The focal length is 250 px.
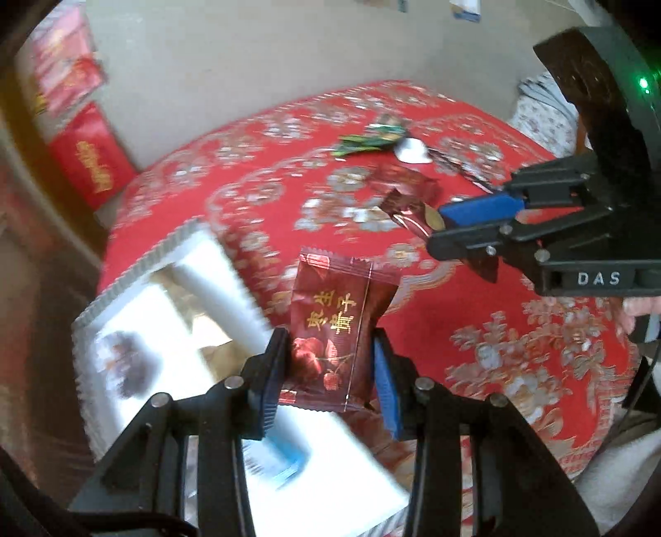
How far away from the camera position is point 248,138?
43.2 centimetres

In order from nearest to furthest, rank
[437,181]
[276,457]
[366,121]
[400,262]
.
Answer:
1. [276,457]
2. [400,262]
3. [437,181]
4. [366,121]

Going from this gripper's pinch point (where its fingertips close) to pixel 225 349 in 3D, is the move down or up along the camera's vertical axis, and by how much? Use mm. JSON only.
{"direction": "down", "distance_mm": 20}

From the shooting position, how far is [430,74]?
0.607m

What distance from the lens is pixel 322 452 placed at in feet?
0.477

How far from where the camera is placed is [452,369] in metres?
0.167

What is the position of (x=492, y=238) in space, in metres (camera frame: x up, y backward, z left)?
(0.017, -0.108, -0.084)

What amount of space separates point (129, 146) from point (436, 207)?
66.9 cm

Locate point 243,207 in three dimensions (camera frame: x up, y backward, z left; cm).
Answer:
(8.2, -30.3, 10.7)

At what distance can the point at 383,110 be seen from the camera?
43.7 centimetres

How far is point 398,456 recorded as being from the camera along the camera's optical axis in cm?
13.7

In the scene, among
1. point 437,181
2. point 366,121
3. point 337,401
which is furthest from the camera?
point 366,121

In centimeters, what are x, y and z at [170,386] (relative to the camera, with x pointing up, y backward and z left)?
(-10.3, -18.0, 14.1)

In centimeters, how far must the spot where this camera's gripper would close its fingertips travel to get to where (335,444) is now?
8.7

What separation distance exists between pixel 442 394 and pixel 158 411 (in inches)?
3.59

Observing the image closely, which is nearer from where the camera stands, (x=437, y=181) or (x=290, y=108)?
(x=437, y=181)

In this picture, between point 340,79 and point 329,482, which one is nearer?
point 329,482

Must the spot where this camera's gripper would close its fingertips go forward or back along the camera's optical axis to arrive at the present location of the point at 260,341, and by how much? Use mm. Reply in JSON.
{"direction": "forward", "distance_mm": 68}

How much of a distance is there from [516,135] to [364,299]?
528 mm

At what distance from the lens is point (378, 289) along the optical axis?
12.1 cm

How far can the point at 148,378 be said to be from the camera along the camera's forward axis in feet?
0.609

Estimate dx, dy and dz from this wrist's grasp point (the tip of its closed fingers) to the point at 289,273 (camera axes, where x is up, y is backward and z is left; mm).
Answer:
(34, -105, 35)

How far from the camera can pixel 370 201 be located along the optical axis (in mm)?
279

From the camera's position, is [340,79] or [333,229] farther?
[340,79]

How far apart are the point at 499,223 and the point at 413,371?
85mm

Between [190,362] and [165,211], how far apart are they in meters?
0.267

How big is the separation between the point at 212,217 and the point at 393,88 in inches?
22.60
